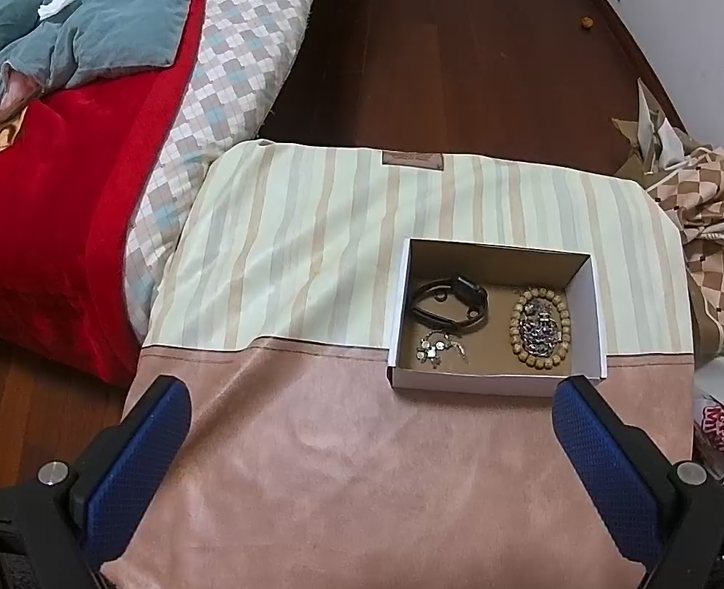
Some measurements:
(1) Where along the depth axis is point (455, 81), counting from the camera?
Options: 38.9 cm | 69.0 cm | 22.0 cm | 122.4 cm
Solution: 122.4 cm
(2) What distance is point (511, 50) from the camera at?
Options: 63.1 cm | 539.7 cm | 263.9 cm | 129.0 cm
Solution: 129.0 cm
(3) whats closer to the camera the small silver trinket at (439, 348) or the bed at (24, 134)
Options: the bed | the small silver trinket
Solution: the small silver trinket
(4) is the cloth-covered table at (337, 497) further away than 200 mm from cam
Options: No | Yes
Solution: Yes
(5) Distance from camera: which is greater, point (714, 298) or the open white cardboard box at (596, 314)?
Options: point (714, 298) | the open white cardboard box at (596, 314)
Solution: point (714, 298)
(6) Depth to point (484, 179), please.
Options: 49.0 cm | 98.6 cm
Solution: 49.0 cm
